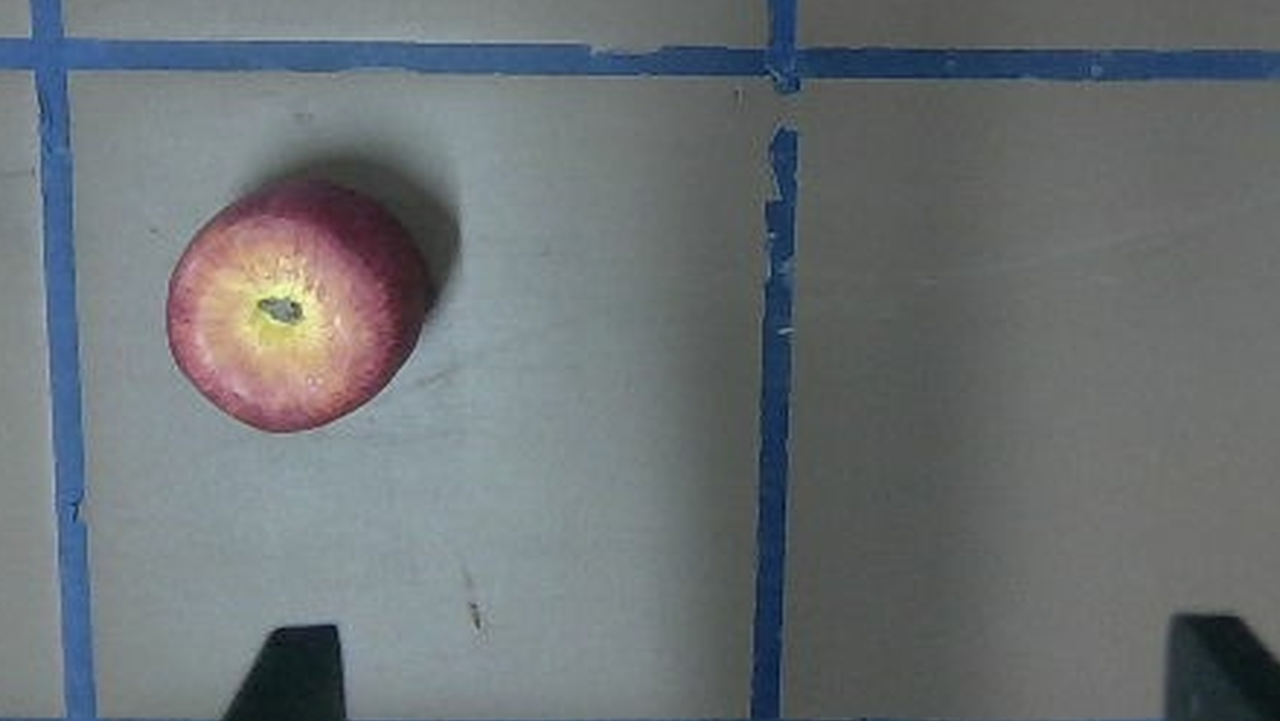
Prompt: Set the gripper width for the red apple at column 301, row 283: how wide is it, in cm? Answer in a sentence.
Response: For the red apple at column 301, row 283, the width is 7.5 cm.

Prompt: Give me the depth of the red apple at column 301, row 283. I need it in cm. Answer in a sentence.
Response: The red apple at column 301, row 283 sits 39.1 cm from the camera.

